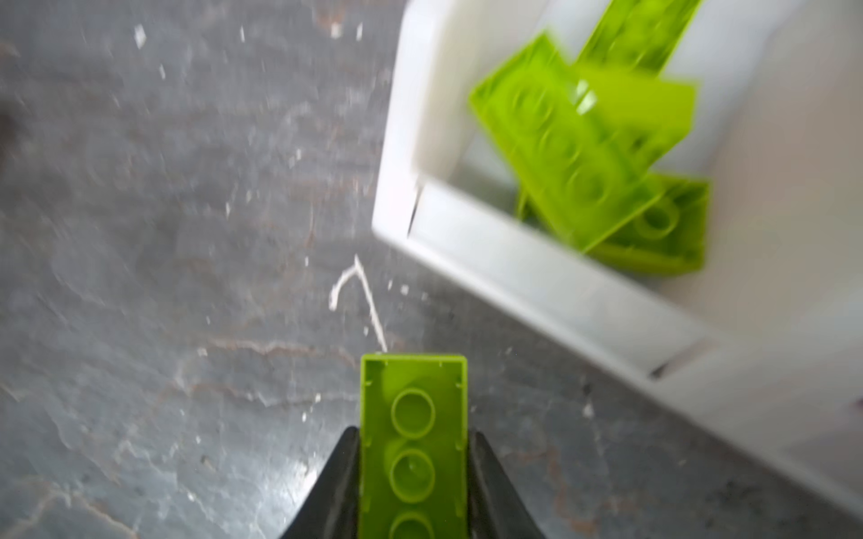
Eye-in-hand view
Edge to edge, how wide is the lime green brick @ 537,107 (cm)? Somewhere near 3.4 cm.
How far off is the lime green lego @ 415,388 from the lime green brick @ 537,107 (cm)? roughly 9.7 cm
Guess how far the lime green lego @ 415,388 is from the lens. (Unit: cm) I'd say 8.7 cm.
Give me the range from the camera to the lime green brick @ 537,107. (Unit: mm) Close to 105 mm.
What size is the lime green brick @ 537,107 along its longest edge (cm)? Looks like 6.5 cm.
